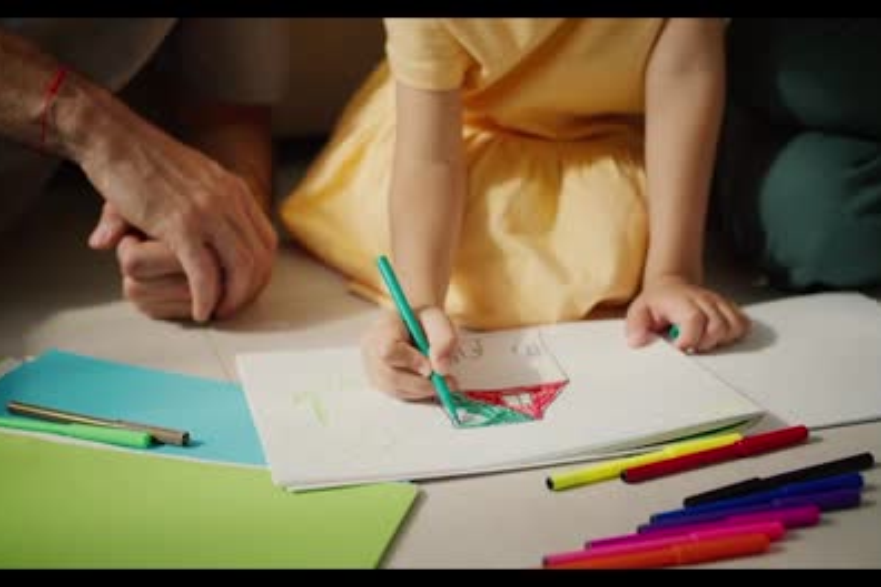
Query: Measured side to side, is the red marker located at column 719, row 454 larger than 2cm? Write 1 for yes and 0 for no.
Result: 0
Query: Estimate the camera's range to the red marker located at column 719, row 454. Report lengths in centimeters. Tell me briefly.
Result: Looks like 107.3cm.
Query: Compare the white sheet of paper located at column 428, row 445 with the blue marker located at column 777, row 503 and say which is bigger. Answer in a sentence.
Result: The white sheet of paper is the bigger object.
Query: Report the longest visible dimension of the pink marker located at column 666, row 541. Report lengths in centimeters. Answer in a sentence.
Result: My estimate is 13.4cm.
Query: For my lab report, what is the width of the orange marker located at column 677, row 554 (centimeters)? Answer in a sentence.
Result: It's about 1.0cm across.
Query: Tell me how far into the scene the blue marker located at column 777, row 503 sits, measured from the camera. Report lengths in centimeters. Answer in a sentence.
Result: It's roughly 101.5cm from the lens.
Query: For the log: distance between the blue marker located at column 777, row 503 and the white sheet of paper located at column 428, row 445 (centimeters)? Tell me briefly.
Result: Estimated: 21.3cm.
